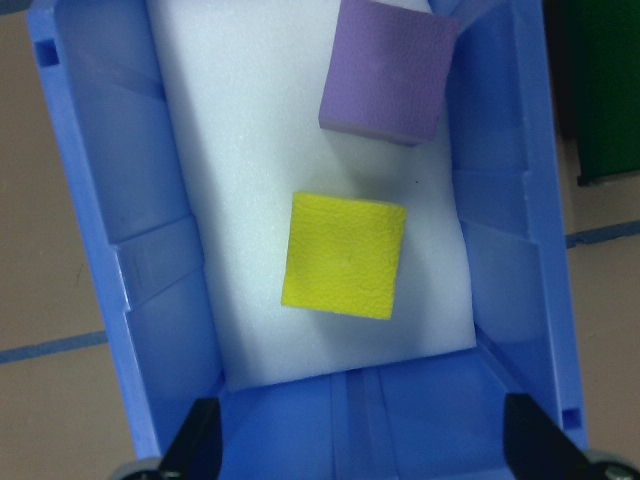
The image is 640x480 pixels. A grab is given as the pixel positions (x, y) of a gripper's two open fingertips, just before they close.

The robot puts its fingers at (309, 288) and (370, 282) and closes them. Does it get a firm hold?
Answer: No

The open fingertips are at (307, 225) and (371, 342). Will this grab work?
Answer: No

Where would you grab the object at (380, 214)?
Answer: [[272, 239], [410, 256]]

